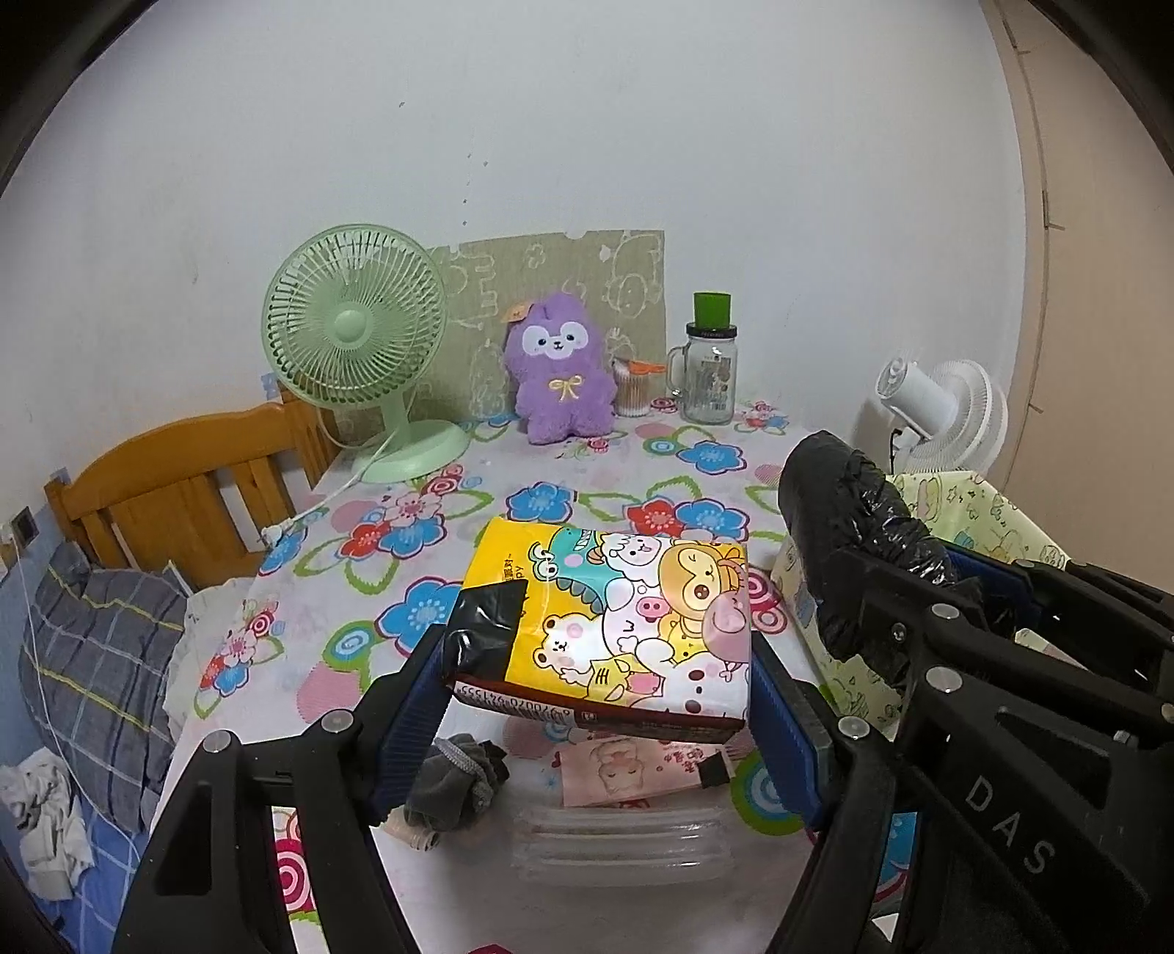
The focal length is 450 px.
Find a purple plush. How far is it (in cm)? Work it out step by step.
Pixel: (556, 346)
Edge pixels: (515, 378), (601, 359)
Size in the image = √((601 - 515)² + (378 - 359)²) = 88 px
Actual size ≈ 12.1 cm
Depth = focal length · actual size / size in the image = 450 · 12.1 / 88 = 61.9 cm
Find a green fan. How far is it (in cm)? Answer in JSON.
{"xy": [356, 312], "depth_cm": 38.9}
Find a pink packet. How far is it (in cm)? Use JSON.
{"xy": [621, 766], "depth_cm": 21.9}
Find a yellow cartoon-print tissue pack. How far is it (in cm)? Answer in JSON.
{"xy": [625, 634], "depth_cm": 10.4}
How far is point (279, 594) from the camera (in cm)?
36.0
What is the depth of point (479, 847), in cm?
18.7
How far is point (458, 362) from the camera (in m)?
0.662
